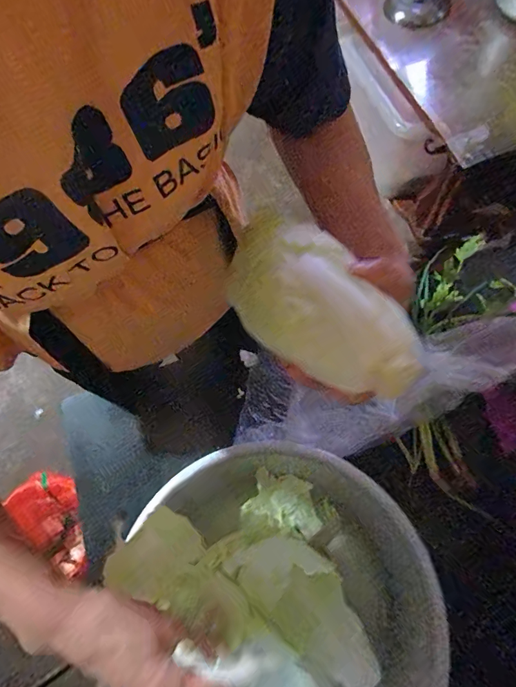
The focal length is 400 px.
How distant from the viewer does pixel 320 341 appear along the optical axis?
0.856 ft

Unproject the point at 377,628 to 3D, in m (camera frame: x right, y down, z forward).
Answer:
(0.136, 0.324, 0.450)

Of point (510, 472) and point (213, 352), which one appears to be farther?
point (213, 352)

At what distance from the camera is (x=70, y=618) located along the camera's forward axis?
27.8cm

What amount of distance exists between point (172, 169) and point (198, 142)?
24 millimetres

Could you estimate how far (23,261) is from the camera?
0.240m

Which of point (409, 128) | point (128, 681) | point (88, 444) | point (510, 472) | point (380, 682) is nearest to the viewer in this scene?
point (128, 681)

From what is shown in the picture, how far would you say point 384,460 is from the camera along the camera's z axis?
591 mm

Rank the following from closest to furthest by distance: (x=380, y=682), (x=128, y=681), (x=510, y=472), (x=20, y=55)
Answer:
(x=20, y=55) < (x=128, y=681) < (x=380, y=682) < (x=510, y=472)

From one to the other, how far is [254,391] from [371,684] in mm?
377

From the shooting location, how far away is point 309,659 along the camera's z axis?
0.469m

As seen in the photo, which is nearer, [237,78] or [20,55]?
[20,55]

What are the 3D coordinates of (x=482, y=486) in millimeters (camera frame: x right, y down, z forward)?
(308, 196, 546)

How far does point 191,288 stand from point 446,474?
0.443 m

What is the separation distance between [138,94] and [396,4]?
4.242 ft

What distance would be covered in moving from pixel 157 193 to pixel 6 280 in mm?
111

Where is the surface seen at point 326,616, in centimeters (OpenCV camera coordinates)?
(8.3, 33.4, 48.5)

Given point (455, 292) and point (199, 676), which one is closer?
point (199, 676)

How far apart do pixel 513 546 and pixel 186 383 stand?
51.1 centimetres

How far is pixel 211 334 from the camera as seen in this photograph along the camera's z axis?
26.24 inches

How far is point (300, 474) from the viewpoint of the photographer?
1.746ft

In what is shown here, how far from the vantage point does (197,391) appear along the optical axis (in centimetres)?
65.4

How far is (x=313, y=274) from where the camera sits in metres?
0.273
